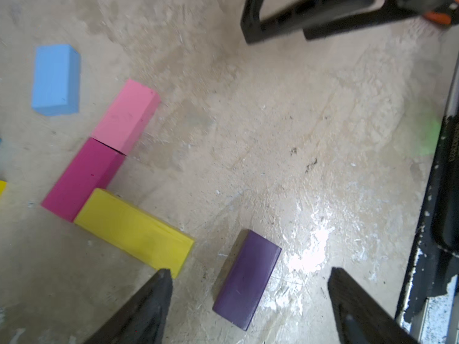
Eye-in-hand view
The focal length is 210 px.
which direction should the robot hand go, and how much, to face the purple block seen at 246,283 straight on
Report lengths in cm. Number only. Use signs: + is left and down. 0.6, 5.7
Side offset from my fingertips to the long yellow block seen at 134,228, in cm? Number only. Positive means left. 9.3
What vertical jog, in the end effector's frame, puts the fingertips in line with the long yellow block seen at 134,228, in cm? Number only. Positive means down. 2.5
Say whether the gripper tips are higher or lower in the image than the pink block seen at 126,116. lower
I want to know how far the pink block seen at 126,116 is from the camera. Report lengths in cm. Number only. 17.9
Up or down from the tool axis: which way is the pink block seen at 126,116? up
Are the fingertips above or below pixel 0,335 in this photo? above
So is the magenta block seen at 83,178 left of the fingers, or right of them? left
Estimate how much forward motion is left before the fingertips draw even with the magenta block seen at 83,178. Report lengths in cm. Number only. 8.0
